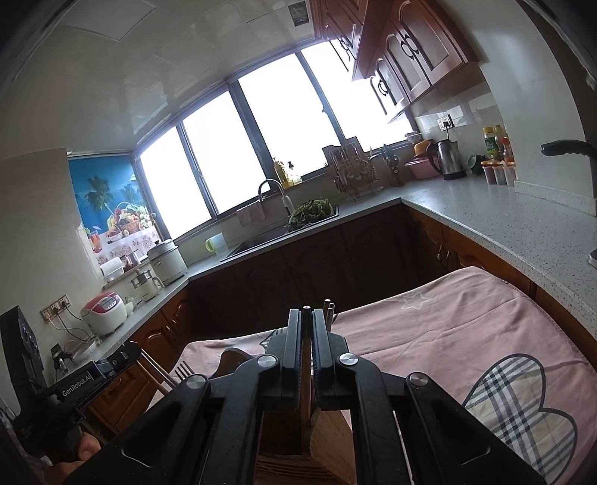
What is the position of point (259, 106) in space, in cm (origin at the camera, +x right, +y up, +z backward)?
(-38.2, 131.0, -168.1)

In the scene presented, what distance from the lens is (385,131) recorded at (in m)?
1.602

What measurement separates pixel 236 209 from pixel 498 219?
75.06 inches

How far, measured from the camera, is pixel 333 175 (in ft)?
4.737

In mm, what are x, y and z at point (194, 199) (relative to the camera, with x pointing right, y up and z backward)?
(-1069, 552, -2033)

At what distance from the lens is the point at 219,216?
6.588 feet

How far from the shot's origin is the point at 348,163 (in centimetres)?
141.1

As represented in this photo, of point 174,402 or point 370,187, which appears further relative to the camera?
point 370,187

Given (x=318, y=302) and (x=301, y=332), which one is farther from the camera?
(x=318, y=302)

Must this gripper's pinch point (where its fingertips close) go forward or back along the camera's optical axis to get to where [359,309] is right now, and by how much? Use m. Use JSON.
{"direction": "forward", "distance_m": 0.340}

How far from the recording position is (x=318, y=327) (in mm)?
102

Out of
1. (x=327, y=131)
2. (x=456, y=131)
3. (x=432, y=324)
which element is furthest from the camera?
(x=327, y=131)

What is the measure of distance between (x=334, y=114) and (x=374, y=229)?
3.739 ft

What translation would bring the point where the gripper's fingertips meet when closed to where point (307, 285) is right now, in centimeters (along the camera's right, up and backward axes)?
(2.1, -13.7, -119.9)

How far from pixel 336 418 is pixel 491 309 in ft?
0.992

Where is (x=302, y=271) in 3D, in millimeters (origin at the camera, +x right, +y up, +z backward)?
(-8, -89, -1301)

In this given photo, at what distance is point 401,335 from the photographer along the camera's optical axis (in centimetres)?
34.9

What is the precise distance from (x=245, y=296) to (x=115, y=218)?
4.860ft

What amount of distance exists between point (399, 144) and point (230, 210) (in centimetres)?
154.1

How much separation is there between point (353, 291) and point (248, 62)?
2062 mm

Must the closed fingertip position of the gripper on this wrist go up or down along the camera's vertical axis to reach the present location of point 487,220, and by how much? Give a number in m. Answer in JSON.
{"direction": "up", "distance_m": 0.127}

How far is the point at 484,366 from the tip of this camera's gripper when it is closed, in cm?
27.0

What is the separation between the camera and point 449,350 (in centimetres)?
26.5

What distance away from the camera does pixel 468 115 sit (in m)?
0.809

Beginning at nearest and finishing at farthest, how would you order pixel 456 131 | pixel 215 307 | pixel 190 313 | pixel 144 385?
pixel 144 385 < pixel 456 131 < pixel 190 313 < pixel 215 307

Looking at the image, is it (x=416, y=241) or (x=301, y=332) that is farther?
(x=416, y=241)

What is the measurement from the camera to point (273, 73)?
1555 mm
